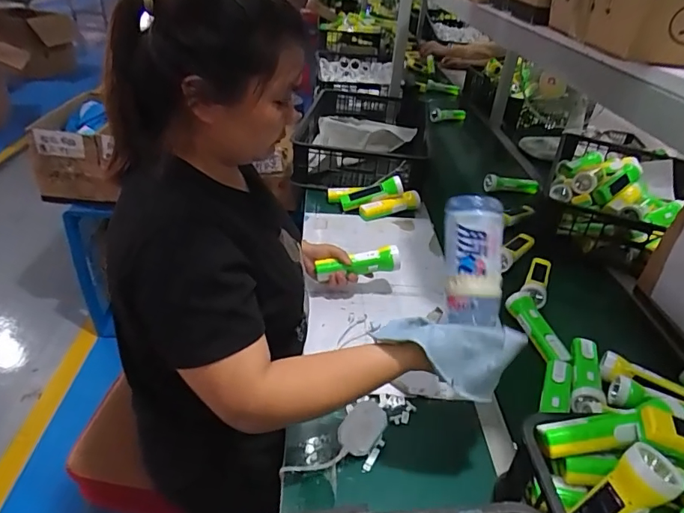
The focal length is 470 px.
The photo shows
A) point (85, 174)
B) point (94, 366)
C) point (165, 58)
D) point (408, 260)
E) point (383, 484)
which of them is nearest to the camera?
point (165, 58)

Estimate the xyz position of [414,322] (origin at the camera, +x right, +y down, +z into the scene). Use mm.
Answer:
(99, 89, 633)

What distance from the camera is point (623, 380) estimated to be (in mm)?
802

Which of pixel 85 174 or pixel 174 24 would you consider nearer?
pixel 174 24

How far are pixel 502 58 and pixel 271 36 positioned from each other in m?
1.85

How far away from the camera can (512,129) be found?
2010mm

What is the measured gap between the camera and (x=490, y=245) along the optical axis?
1.950 feet

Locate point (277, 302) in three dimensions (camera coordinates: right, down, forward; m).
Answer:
(-0.095, 0.069, 0.701)

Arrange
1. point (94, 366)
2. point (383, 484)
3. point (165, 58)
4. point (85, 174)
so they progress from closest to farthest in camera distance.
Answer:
point (165, 58) < point (383, 484) < point (85, 174) < point (94, 366)

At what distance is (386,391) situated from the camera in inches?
30.55

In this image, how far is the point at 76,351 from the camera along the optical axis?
2.00 metres

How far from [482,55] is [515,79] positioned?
0.48 meters

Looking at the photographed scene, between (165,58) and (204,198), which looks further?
(204,198)

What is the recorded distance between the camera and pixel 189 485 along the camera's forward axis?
76.4 cm

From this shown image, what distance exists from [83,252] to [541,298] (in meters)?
1.63

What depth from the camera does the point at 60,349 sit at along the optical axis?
2.01 m

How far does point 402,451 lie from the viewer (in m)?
0.71

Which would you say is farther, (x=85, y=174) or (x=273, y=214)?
(x=85, y=174)

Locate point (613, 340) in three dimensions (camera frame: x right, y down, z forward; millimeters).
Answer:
(622, 192, 1059)

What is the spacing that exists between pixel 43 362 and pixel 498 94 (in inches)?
88.15

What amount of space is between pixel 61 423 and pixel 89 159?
1056 millimetres

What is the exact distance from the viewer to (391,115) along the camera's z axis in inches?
74.87

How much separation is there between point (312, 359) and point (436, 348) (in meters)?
0.16
